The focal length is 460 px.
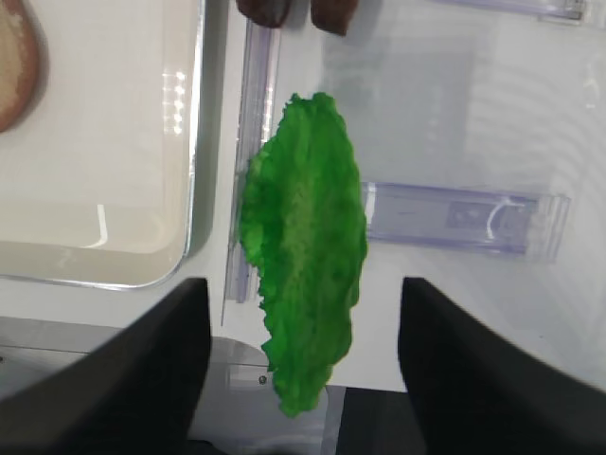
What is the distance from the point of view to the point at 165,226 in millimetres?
253

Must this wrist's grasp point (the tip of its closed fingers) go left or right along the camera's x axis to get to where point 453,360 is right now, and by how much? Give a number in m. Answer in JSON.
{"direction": "right", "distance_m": 0.027}

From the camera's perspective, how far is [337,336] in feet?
0.520

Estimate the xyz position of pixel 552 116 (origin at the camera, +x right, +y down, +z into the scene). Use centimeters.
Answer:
(13.0, -5.1, 24.6)

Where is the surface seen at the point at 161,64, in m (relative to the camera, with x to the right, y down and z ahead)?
(-0.072, -0.073, 0.231)

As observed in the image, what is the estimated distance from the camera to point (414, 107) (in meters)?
0.244

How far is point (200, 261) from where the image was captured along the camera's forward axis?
0.854 feet

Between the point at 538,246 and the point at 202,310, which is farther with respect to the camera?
the point at 538,246

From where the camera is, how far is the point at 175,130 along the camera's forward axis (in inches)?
9.41

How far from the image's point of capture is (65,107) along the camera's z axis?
23.4 centimetres

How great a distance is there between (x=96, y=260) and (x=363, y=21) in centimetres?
18.6

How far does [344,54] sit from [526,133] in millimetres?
106

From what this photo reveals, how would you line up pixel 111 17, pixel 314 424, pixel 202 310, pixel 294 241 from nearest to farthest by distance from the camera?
pixel 202 310 < pixel 294 241 < pixel 111 17 < pixel 314 424

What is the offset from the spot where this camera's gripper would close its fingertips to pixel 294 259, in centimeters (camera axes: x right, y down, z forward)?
(-0.4, -0.7, 5.9)

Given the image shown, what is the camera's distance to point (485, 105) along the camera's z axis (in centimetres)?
24.4

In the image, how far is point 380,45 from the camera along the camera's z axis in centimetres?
23.6

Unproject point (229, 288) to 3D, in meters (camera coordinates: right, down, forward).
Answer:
(-0.044, 0.043, 0.265)

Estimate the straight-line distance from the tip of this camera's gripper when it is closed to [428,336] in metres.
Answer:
0.036

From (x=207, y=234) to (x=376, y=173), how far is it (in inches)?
3.89

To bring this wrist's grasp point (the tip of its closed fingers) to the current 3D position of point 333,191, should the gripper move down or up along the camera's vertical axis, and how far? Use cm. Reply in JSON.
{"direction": "up", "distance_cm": 3.2}

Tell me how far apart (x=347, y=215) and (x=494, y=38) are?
14.5cm

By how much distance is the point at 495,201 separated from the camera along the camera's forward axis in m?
0.258

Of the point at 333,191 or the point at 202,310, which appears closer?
the point at 202,310

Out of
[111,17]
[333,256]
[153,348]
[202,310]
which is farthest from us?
[111,17]

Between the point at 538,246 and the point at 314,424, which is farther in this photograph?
the point at 314,424

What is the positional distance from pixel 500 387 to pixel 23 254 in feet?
0.815

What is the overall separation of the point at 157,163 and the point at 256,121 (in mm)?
56
